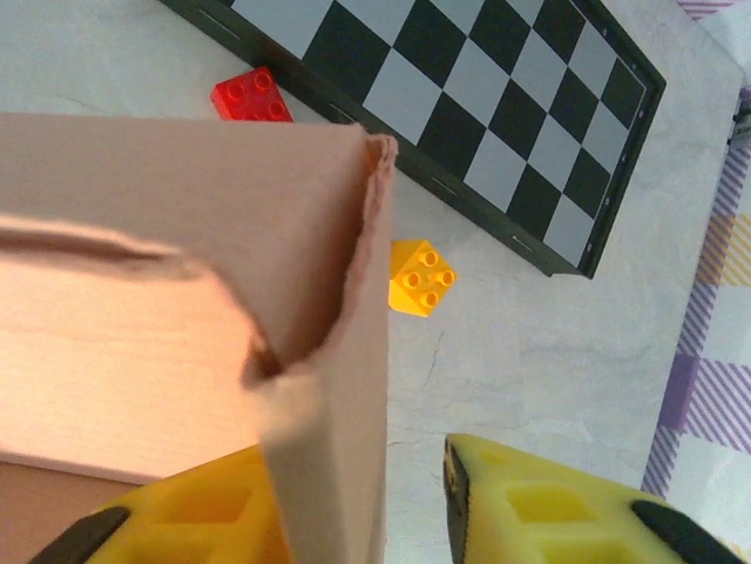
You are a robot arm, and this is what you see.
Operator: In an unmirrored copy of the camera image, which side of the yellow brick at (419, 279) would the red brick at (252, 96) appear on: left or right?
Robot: left
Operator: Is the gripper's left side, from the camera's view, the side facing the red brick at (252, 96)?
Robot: yes
